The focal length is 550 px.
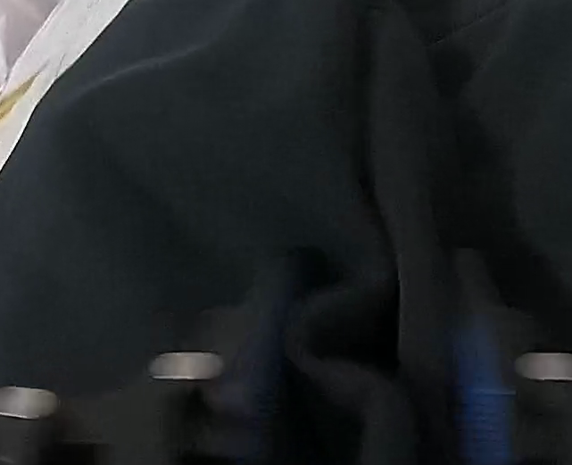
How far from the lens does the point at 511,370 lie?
7.6 cm

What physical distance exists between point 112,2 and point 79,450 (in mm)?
449

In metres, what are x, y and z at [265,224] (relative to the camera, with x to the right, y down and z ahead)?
(-0.005, -0.002, 0.128)

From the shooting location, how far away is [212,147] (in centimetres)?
13.6

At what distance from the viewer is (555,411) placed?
6.9 centimetres

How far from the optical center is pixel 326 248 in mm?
120

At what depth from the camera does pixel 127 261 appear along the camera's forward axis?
135 millimetres

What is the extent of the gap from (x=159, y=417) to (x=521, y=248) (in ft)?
0.285

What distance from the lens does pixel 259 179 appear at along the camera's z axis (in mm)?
130

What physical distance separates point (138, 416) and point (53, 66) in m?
0.413

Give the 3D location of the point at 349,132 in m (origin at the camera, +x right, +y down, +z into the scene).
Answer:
(0.015, -0.024, 0.129)

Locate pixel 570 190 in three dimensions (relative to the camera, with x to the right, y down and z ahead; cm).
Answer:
(6.7, -0.8, 11.8)

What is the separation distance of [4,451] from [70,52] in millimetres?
413

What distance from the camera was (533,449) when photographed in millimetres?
65

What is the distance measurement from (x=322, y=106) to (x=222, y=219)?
0.036 m

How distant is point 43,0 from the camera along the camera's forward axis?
583mm

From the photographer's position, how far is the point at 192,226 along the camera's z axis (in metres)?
0.135
